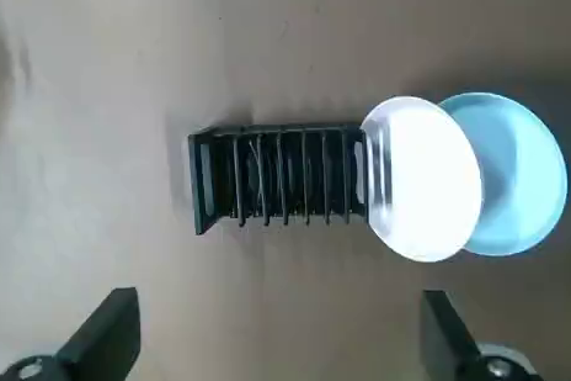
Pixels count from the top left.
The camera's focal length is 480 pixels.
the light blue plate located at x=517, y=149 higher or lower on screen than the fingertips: higher
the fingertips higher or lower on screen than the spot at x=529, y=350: higher
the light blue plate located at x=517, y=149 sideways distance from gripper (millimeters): 238 to the right
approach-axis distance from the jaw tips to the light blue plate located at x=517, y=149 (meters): 0.374
